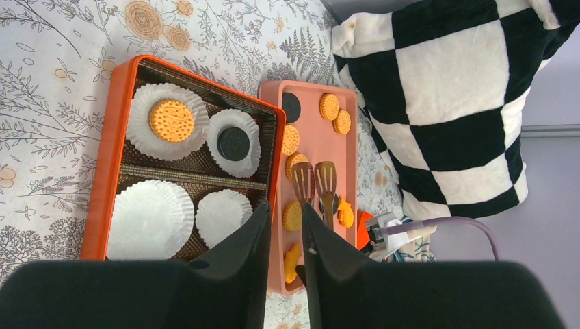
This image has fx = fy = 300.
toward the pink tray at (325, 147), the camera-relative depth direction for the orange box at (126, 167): farther
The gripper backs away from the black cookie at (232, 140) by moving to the right.
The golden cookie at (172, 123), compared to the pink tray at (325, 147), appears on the left side in the image.
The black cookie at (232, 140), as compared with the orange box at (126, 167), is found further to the right in the image.
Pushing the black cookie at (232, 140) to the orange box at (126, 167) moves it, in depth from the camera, closer
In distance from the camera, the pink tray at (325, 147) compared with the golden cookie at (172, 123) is farther.
